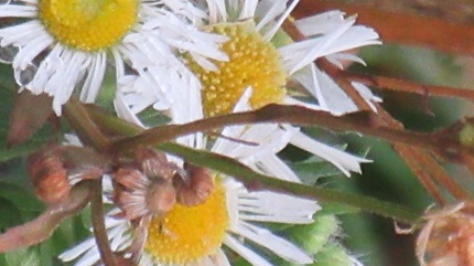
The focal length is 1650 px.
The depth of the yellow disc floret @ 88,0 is 11.9 centimeters.
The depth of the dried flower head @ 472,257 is 10.8 centimeters.
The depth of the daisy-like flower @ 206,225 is 12.9 centimeters.
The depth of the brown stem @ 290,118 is 10.7 centimeters.
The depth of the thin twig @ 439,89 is 13.9 centimeters.
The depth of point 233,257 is 13.3 centimeters.
